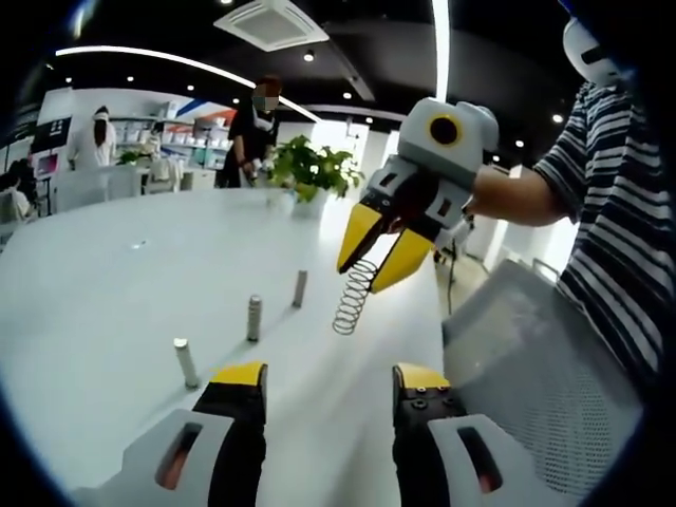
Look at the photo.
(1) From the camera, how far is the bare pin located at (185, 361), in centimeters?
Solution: 13.4 centimeters from the camera.
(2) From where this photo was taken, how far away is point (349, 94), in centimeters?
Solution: Maybe 375.7 centimeters.
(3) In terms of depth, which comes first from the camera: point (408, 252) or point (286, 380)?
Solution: Point (408, 252), I think.
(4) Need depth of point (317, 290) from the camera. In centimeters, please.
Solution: 37.0 centimeters.
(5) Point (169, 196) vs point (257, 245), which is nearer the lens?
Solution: The closer one is point (257, 245).
